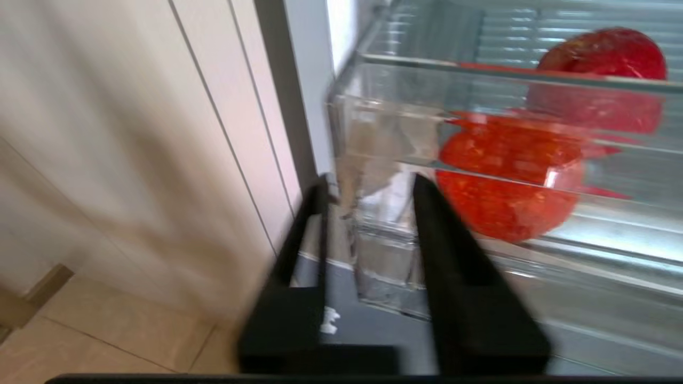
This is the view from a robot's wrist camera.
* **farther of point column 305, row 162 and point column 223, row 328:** Point column 223, row 328
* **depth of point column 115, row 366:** 0.954 m
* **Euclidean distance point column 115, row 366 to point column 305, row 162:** 1.013 m
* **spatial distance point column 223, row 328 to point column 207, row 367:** 0.111 m
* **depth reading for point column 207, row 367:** 0.925 m
